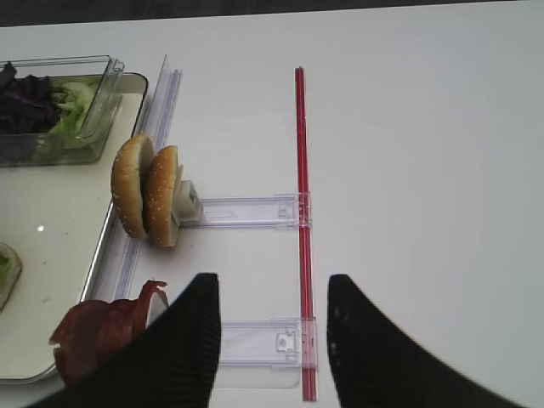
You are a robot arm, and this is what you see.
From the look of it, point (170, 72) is 542 mm from the camera.
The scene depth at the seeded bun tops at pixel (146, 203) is 339 mm.
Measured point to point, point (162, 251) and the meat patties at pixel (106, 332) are 119 mm apart.
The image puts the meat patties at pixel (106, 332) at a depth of 267 mm.
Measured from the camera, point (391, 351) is 77 mm away.
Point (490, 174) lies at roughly 415 mm from the camera.
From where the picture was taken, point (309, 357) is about 320 mm away.
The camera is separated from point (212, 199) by 415 mm.
